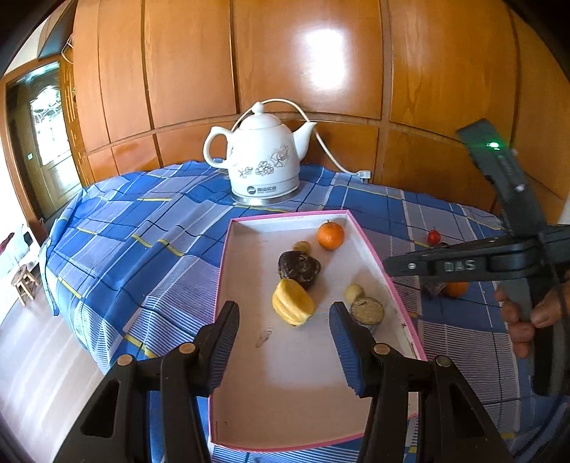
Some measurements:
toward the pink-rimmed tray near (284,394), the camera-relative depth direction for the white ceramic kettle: closer
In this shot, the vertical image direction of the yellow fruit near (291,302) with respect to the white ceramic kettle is down.
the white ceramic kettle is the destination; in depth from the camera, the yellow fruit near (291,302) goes farther
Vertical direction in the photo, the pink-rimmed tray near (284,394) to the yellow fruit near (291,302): up.
